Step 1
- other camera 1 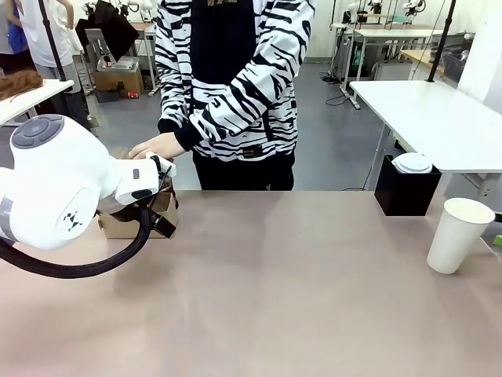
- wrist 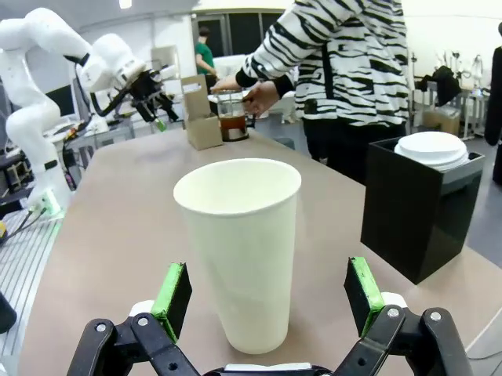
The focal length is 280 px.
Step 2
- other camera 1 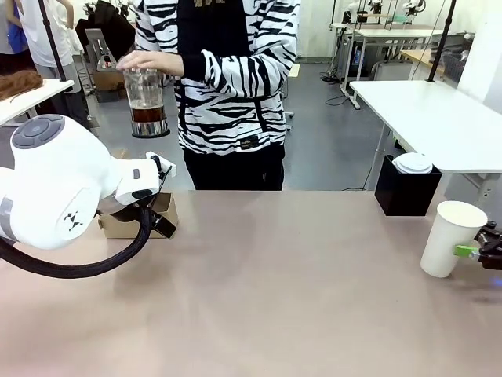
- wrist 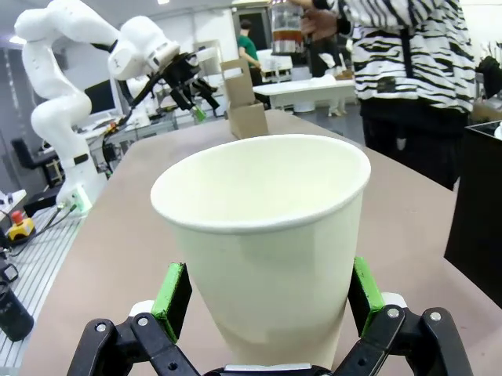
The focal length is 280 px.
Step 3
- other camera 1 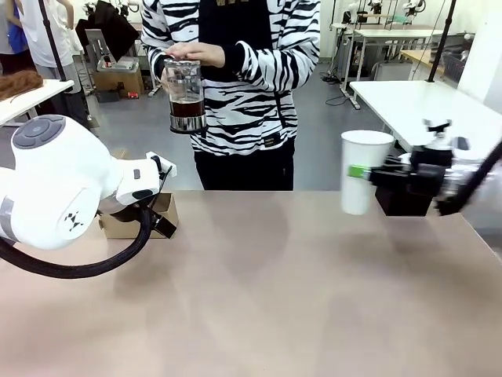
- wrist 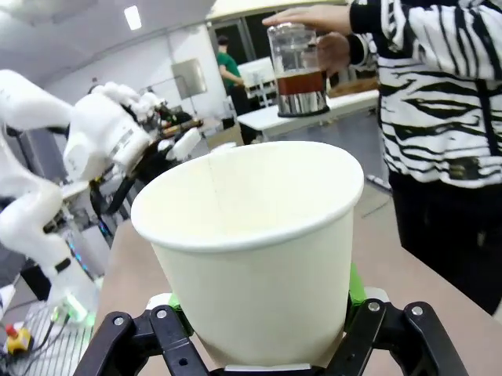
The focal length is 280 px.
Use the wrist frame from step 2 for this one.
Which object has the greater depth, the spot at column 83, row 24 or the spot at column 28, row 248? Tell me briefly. That would be the spot at column 28, row 248.
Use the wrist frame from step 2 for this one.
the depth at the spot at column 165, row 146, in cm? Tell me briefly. That's 88.6 cm.
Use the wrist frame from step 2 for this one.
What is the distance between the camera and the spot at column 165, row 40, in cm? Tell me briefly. Approximately 62.8 cm.
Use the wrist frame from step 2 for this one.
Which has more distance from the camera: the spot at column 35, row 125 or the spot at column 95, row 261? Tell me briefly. The spot at column 35, row 125 is further away.
